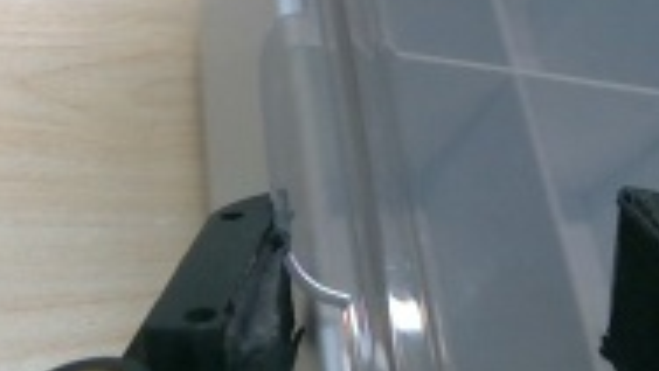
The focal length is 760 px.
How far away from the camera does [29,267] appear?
170 mm

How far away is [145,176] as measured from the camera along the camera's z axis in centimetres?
19.0

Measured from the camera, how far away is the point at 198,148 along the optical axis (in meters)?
0.198

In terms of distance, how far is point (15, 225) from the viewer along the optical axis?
6.82 inches

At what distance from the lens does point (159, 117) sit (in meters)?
0.199

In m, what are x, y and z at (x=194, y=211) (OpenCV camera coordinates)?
(-0.033, 0.007, 0.190)

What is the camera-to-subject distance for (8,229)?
17.2 centimetres

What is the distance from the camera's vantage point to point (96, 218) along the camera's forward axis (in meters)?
0.180

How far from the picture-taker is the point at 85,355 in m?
0.165

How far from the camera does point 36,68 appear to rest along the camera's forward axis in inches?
7.58
